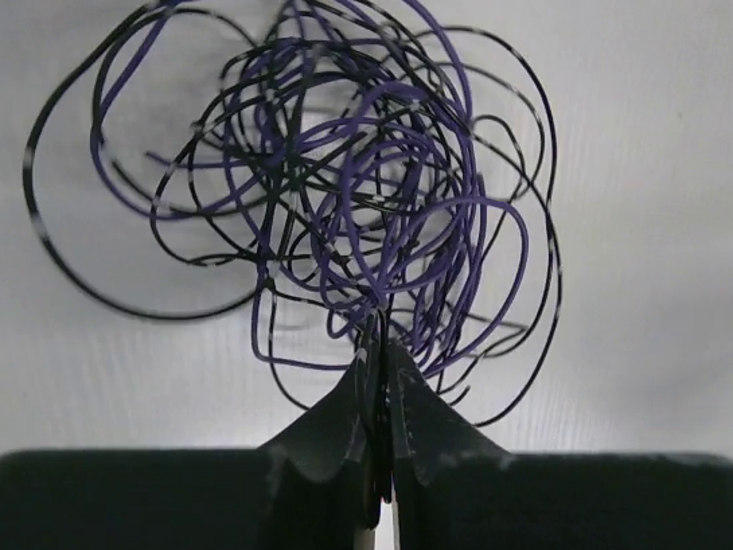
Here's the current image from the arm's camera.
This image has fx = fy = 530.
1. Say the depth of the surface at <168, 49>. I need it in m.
0.154 metres
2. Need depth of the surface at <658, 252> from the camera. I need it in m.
0.243 metres
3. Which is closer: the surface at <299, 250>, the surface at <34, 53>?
The surface at <34, 53>
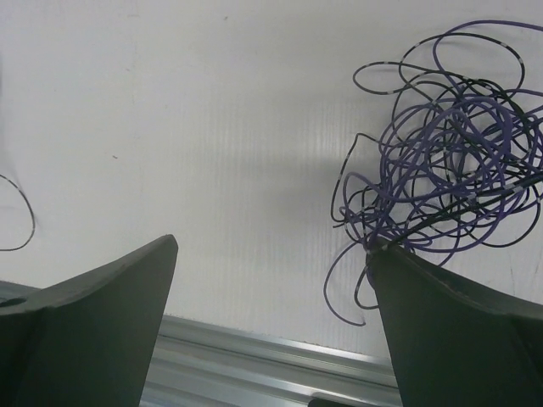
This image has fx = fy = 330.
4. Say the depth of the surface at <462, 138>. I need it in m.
0.215 metres
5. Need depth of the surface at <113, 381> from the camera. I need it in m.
0.093 metres
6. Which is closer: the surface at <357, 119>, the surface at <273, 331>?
The surface at <357, 119>
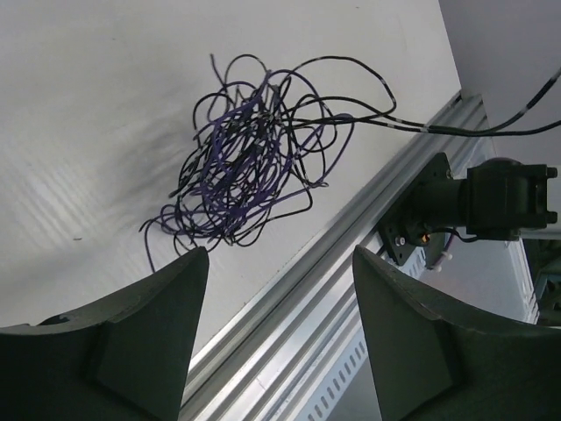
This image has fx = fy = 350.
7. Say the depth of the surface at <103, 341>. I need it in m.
0.065 metres
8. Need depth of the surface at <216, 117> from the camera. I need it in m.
0.280 metres
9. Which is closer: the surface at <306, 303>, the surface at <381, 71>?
The surface at <306, 303>
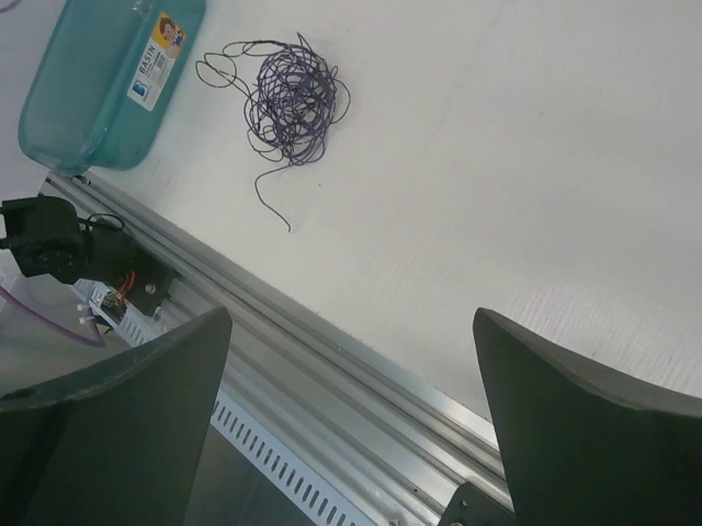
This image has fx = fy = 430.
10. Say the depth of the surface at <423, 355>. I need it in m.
0.389 metres
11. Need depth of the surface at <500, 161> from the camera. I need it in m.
0.395 metres
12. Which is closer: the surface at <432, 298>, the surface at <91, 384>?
The surface at <91, 384>
